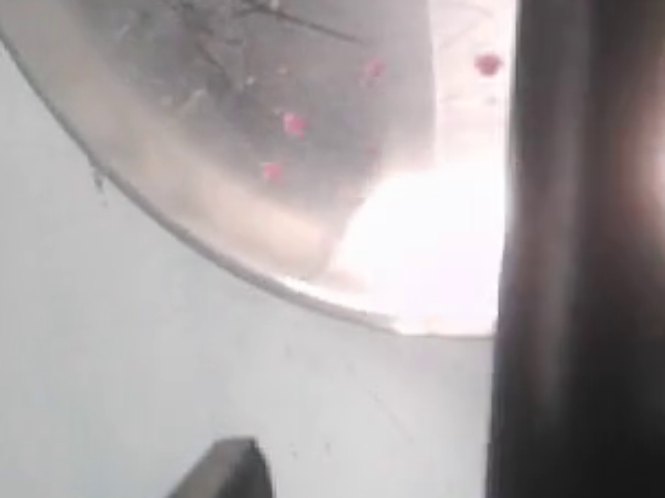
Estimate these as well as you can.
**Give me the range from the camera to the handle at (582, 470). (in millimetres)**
100 mm.

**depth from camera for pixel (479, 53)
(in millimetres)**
149 mm.

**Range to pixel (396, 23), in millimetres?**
162 mm.

